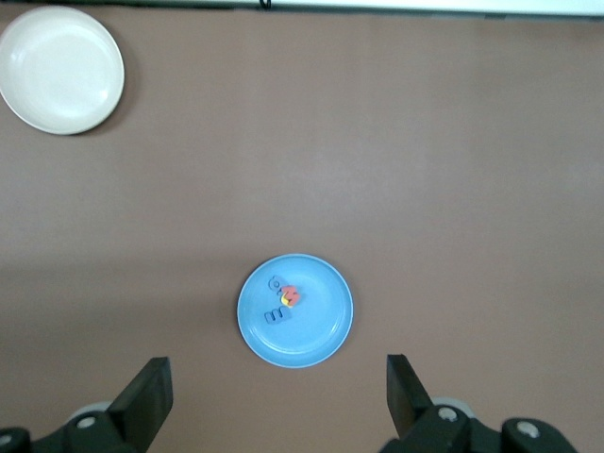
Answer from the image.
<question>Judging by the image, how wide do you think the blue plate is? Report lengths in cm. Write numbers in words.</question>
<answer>Twenty centimetres</answer>
